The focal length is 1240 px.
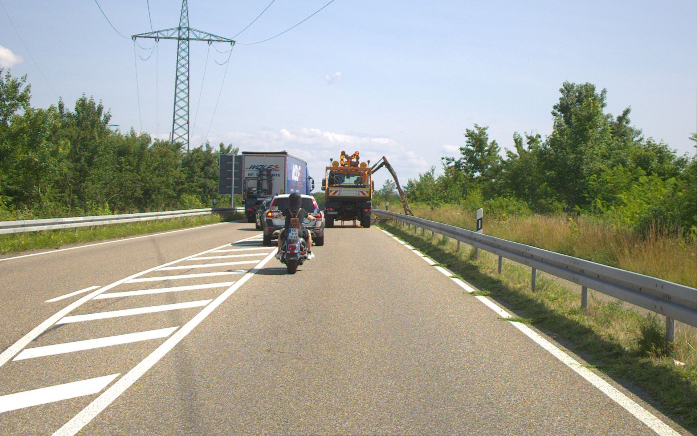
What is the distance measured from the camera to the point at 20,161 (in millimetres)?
48032

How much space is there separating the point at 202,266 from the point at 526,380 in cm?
1599

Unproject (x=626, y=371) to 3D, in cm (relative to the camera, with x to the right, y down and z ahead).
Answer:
(237, 133, 1055)

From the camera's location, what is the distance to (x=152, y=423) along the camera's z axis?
8.26 m

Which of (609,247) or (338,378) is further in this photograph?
(609,247)

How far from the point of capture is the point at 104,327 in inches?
552

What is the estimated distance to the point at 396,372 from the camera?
1058 centimetres

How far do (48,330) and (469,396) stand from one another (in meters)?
5.95

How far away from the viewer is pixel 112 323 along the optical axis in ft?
47.5

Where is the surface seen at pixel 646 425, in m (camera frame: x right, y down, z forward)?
(1.99, 1.40, 8.25)

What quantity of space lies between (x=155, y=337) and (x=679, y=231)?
54.6ft

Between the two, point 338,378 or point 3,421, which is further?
point 338,378

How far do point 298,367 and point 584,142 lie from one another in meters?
49.5

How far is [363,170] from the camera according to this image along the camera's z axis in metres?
63.5

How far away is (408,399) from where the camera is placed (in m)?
9.33

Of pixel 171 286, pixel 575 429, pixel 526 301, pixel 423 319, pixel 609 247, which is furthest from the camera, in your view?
pixel 609 247

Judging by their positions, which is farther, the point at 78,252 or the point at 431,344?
the point at 78,252

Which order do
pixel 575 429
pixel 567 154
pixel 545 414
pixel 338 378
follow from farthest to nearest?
pixel 567 154
pixel 338 378
pixel 545 414
pixel 575 429

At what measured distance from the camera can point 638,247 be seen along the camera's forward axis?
85.1ft

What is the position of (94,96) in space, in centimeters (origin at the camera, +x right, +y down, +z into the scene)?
(-1503, -693, 7438)

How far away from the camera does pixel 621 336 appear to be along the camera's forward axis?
493 inches

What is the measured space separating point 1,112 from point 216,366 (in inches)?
1486

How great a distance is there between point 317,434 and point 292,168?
6308 centimetres
